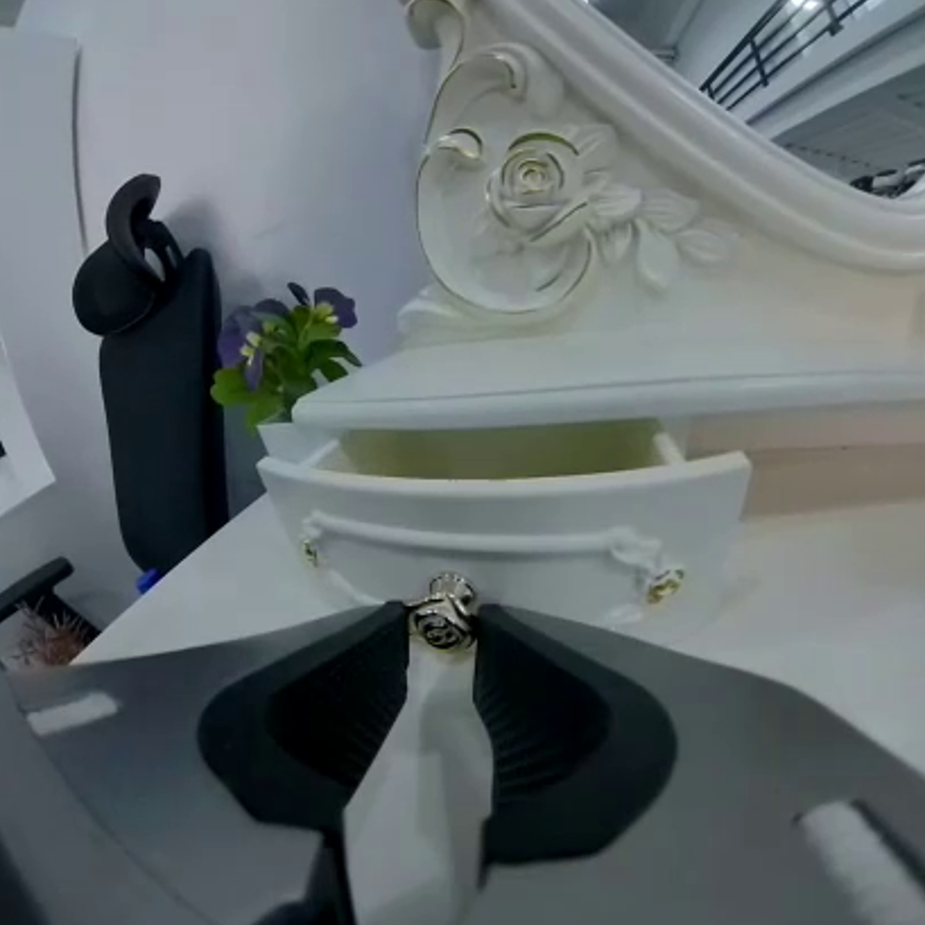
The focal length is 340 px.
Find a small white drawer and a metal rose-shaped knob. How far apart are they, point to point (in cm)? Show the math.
Small white drawer: pixel (509, 514), depth: about 8.2 cm
Metal rose-shaped knob: pixel (446, 611), depth: about 8.5 cm
Difference in the image plane: about 3.1 cm
Depth difference = 8.5 - 8.2 = 0.3 cm
Total distance = sqrt(difference in the image plane^2 + depth difference^2) = sqrt(3.1^2 + 0.3^2) = 3.1 cm
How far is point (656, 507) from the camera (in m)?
0.07
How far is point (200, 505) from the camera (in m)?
0.32
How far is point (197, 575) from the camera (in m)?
0.19
